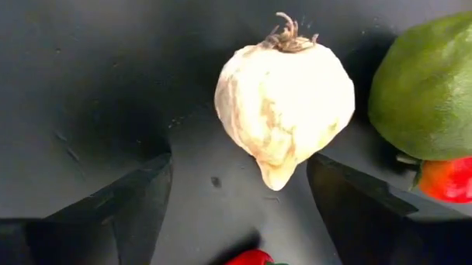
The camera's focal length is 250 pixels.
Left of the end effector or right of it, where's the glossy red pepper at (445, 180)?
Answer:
right
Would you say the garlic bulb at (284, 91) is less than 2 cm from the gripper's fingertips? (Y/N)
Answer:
N
